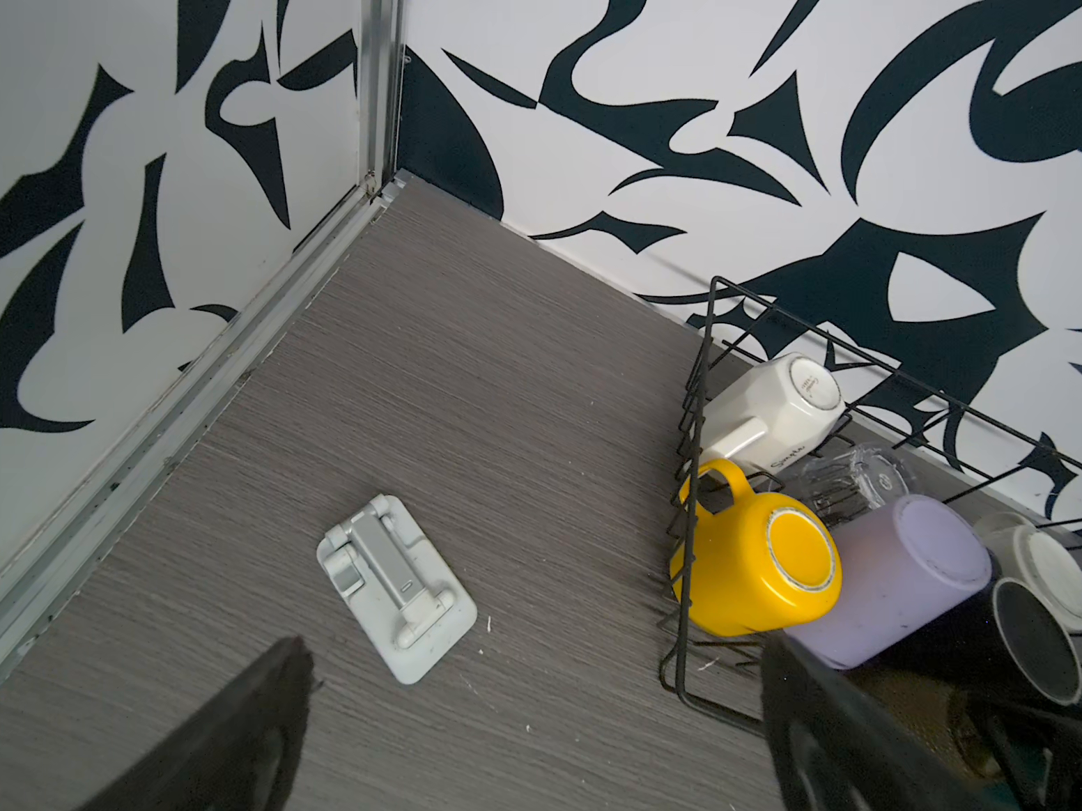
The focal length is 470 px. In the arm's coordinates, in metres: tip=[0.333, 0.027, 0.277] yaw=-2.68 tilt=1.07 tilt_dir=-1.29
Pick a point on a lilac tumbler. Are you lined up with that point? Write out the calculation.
Lilac tumbler: at (915, 561)
Going straight down, the gripper lands at: (402, 707)
Offset right in the picture ≈ 0.290 m
Offset up in the picture ≈ 0.069 m
Picture right, in the arm's axes = (cos(yaw), sin(yaw)) = (cos(-2.68), sin(-2.68)) = (-0.895, -0.445)
Picture up, in the arm's axes = (-sin(yaw), cos(yaw)) = (0.445, -0.895)
Move = offset right · picture right + offset up · picture up = 0.290 · (-0.895, -0.445) + 0.069 · (0.445, -0.895) = (-0.229, -0.191) m
New position = tip + move = (0.333, 0.027) + (-0.229, -0.191) = (0.104, -0.164) m
Length of the move = √((-0.229)² + (-0.191)²) = 0.298 m
Lined up (within 0.02 m)? 0.298 ≥ 0.02, so no
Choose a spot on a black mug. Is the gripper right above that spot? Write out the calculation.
Black mug: at (995, 646)
Going straight down, the gripper lands at: (402, 707)
Offset right in the picture ≈ 0.398 m
Offset up in the picture ≈ 0.031 m
Picture right, in the arm's axes = (cos(yaw), sin(yaw)) = (cos(-2.68), sin(-2.68)) = (-0.895, -0.445)
Picture up, in the arm's axes = (-sin(yaw), cos(yaw)) = (0.445, -0.895)
Move = offset right · picture right + offset up · picture up = 0.398 · (-0.895, -0.445) + 0.031 · (0.445, -0.895) = (-0.342, -0.205) m
New position = tip + move = (0.333, 0.027) + (-0.342, -0.205) = (-0.009, -0.178) m
Length of the move = √((-0.342)² + (-0.205)²) = 0.399 m
Lined up (within 0.02 m)? 0.399 ≥ 0.02, so no
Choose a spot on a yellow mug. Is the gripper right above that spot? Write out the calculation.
Yellow mug: at (767, 579)
Going straight down, the gripper lands at: (402, 707)
Offset right in the picture ≈ 0.209 m
Offset up in the picture ≈ 0.063 m
Picture right, in the arm's axes = (cos(yaw), sin(yaw)) = (cos(-2.68), sin(-2.68)) = (-0.895, -0.445)
Picture up, in the arm's axes = (-sin(yaw), cos(yaw)) = (0.445, -0.895)
Move = offset right · picture right + offset up · picture up = 0.209 · (-0.895, -0.445) + 0.063 · (0.445, -0.895) = (-0.159, -0.149) m
New position = tip + move = (0.333, 0.027) + (-0.159, -0.149) = (0.174, -0.122) m
Length of the move = √((-0.159)² + (-0.149)²) = 0.218 m
Lined up (within 0.02 m)? 0.218 ≥ 0.02, so no
